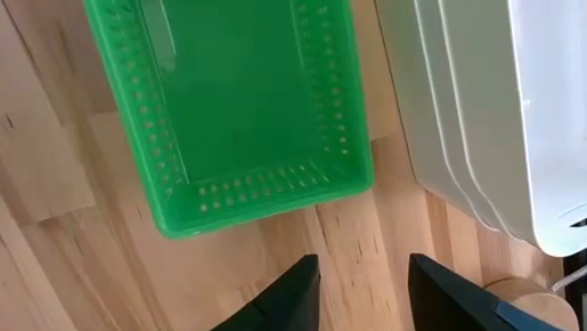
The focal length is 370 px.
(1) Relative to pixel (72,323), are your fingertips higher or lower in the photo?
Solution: Higher
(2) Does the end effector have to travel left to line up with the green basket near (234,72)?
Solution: Yes
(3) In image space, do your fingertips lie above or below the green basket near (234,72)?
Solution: Below
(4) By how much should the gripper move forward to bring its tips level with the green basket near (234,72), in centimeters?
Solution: 15.1 cm
